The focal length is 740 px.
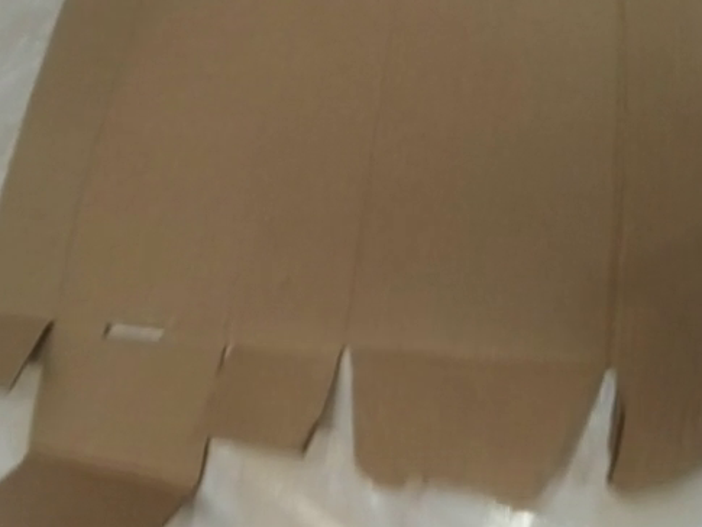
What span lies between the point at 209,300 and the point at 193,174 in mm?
58

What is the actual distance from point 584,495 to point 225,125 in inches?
8.06

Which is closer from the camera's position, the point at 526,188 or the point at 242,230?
the point at 526,188

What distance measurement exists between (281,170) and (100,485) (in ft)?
0.480

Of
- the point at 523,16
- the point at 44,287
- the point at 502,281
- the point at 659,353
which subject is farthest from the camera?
the point at 44,287

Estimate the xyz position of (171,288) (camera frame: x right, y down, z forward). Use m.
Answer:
(-0.073, 0.010, 0.296)

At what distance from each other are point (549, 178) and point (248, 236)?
118mm

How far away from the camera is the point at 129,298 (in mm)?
303

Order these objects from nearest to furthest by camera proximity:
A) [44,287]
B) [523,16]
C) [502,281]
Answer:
1. [502,281]
2. [523,16]
3. [44,287]

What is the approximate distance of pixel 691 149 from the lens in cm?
23.3

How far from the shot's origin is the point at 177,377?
28.3 centimetres

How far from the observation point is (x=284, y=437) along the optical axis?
0.258 m

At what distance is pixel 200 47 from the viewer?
1.086ft

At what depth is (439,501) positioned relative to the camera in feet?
0.760

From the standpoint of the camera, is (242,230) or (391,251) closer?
(391,251)

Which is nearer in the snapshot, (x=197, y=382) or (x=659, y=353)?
(x=659, y=353)

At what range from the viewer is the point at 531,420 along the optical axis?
0.228 metres

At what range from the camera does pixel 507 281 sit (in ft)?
0.802

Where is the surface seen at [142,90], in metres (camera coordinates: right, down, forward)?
(-0.098, -0.081, 0.337)

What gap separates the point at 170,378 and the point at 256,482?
0.186 feet

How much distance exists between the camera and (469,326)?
245 millimetres

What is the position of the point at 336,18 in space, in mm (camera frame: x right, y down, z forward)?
(-6, -104, 305)

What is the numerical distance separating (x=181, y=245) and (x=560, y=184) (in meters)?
0.153
